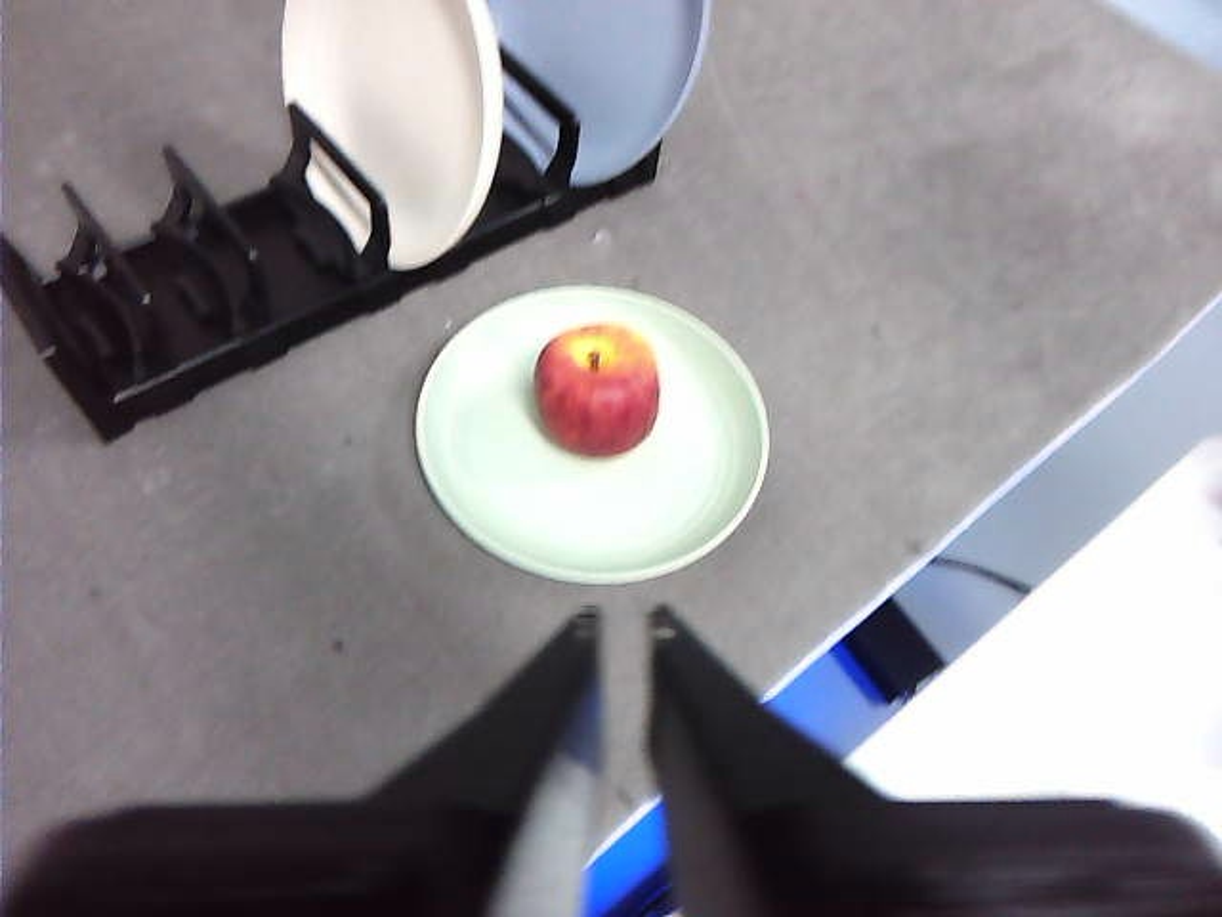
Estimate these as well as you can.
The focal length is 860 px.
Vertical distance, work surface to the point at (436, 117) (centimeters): 10
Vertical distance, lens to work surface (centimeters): 44
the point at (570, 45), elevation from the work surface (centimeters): 8
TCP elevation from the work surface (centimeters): 31
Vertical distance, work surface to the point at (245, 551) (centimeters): 0
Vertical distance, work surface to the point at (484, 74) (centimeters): 15
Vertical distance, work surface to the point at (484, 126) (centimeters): 13
